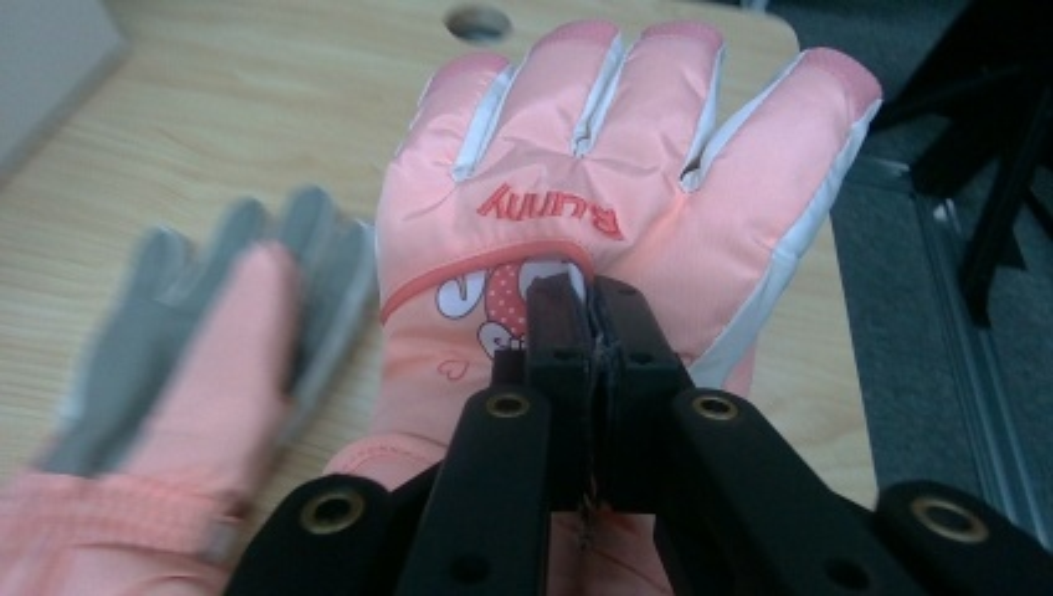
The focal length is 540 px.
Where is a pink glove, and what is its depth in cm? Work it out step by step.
Location: (564, 162)
Edges: (377, 221), (774, 300)
Size in the image = sqrt((774 - 377)^2 + (300 - 221)^2) = 405 px
Real size ≈ 10.3 cm
Depth = focal length * real size / size in the image = 540 * 10.3 / 405 = 13.7 cm
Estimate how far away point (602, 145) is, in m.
0.15
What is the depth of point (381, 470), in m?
0.10
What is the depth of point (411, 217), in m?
0.14
